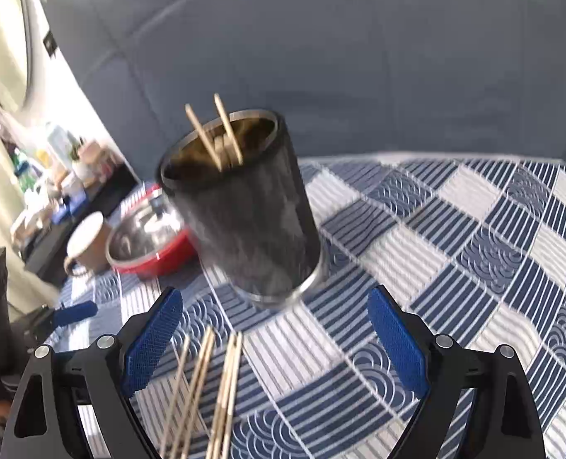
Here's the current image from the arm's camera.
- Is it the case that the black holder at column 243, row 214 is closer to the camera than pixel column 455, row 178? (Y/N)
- Y.
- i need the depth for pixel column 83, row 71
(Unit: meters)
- 0.326 m.
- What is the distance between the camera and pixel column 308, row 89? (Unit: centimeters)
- 30.3 cm.
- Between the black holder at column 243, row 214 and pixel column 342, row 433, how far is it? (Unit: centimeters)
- 19.1 cm.
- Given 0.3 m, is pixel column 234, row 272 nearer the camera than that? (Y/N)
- Y.
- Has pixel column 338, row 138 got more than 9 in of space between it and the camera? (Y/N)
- Y.
